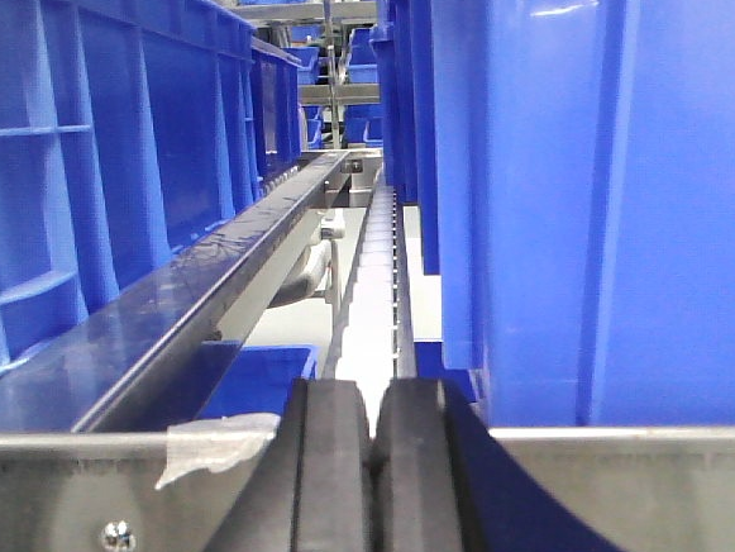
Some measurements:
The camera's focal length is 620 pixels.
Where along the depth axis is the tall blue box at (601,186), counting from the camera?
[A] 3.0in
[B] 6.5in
B
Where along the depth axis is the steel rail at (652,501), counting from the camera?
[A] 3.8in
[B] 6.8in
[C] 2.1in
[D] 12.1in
B
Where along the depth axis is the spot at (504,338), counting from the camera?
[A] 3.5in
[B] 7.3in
B
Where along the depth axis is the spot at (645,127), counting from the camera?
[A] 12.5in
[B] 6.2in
B
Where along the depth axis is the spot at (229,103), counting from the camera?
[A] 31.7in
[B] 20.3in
B
